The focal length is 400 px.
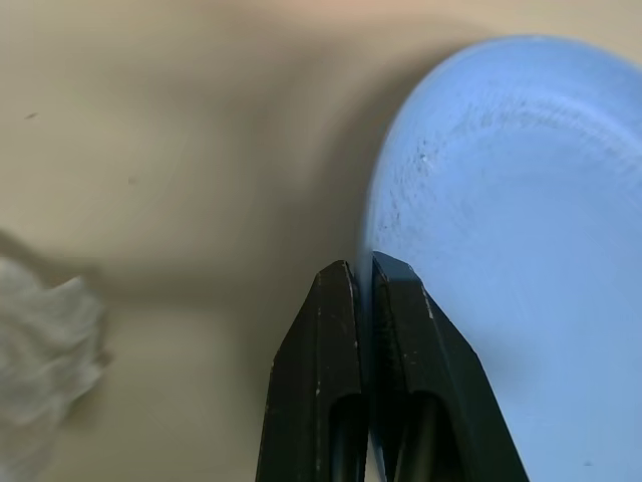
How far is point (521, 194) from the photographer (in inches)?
5.45

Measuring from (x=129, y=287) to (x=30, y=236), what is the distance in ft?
0.082

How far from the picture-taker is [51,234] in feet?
0.306

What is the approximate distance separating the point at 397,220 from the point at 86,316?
0.085 metres

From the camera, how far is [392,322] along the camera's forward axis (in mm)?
69

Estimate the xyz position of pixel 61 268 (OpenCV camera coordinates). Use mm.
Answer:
(-60, 7, 92)

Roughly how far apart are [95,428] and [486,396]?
80mm

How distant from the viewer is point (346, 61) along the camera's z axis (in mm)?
136

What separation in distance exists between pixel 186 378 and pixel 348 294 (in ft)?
0.155

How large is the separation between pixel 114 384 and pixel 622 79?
198mm

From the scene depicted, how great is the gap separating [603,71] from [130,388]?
189 mm

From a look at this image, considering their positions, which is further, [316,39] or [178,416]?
[316,39]

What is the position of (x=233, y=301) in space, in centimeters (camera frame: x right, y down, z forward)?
(-2.2, 1.6, 10.5)

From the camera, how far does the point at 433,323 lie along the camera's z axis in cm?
6.9

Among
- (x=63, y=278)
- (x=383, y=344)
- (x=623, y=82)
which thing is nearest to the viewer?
(x=383, y=344)

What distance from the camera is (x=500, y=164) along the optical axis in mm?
137

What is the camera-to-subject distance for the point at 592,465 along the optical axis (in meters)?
0.121

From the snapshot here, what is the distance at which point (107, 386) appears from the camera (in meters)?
0.088

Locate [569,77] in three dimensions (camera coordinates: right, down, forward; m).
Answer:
(0.093, -0.060, 0.148)

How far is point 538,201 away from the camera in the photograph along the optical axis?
141mm

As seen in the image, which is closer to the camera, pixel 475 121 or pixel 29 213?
pixel 29 213

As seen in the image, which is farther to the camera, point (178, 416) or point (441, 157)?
point (441, 157)

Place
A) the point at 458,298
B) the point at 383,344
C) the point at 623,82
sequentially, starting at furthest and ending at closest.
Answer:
the point at 623,82 → the point at 458,298 → the point at 383,344
